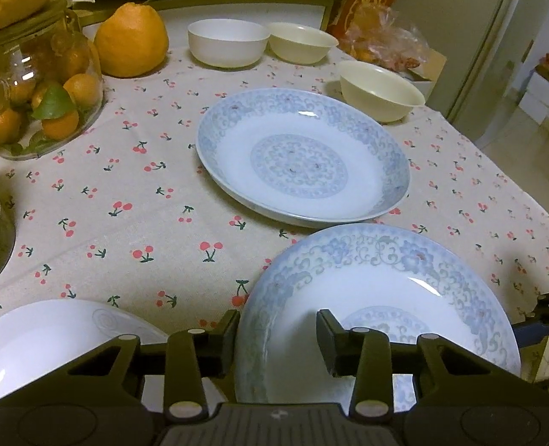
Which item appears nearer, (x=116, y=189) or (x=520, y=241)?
(x=116, y=189)

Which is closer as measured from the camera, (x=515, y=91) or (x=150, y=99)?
(x=150, y=99)

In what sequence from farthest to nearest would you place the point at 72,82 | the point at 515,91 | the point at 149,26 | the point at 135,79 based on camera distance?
the point at 515,91 > the point at 135,79 > the point at 149,26 > the point at 72,82

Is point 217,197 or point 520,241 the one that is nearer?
point 217,197

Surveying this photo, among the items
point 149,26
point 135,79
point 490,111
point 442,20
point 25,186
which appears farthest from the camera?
point 490,111

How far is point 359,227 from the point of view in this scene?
0.629 feet

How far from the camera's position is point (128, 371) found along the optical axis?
0.071 meters

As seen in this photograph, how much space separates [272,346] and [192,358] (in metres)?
0.075

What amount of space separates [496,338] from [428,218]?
12.8cm

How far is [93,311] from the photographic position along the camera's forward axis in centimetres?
12.8

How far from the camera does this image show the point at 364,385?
66mm

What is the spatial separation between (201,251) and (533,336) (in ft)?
0.760

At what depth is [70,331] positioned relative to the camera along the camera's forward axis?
12.5 cm

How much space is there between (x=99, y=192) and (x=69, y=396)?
0.617 ft

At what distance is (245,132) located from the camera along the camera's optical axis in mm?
273

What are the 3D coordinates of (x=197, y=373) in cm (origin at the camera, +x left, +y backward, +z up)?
(2.0, -7.2, -3.8)

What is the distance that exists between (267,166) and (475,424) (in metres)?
0.225

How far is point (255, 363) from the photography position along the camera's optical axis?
13.3 cm

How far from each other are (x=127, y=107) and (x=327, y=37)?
1.095 feet

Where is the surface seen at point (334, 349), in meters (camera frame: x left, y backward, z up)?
(-0.021, -0.103, -0.044)

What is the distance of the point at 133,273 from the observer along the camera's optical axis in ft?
0.577

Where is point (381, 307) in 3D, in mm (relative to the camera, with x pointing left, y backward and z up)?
(-66, -182, -52)

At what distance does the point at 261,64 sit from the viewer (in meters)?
0.403
